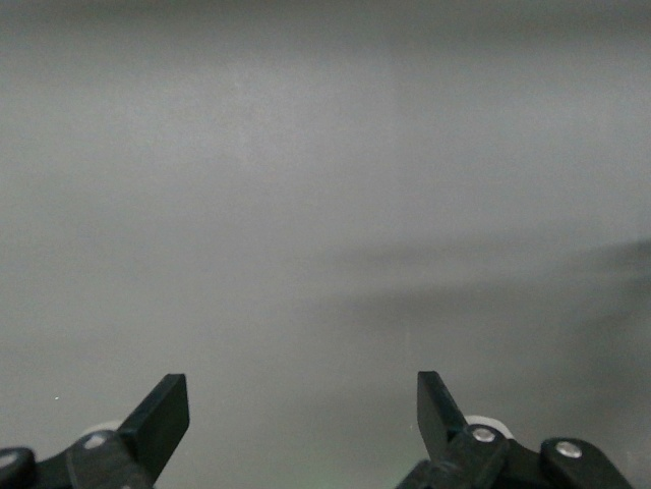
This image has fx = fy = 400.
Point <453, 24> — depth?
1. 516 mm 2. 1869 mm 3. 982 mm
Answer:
1
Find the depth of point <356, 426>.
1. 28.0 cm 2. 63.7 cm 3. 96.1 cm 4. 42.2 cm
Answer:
2
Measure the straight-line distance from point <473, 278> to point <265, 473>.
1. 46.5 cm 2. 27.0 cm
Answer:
1
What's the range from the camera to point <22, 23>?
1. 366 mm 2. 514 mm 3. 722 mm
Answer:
2
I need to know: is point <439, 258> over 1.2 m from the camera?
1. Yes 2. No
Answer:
2
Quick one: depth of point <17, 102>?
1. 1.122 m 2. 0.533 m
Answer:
2
